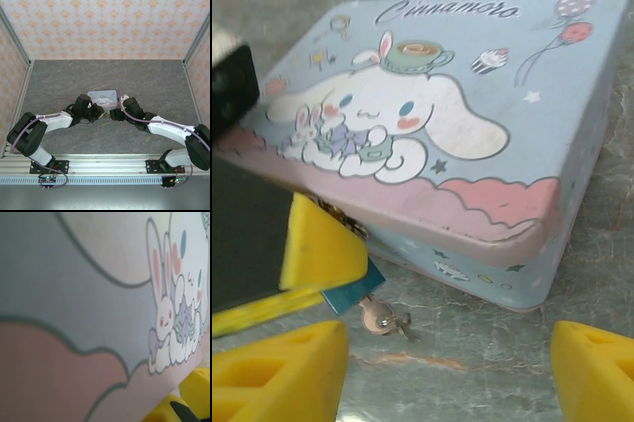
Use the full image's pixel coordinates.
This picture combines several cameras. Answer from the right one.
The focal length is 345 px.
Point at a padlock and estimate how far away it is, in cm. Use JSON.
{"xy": [356, 293], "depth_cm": 14.1}
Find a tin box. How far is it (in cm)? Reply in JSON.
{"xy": [455, 114], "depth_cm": 12.7}
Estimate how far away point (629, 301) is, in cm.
16.9
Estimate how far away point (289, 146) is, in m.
0.147
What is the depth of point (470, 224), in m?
0.101
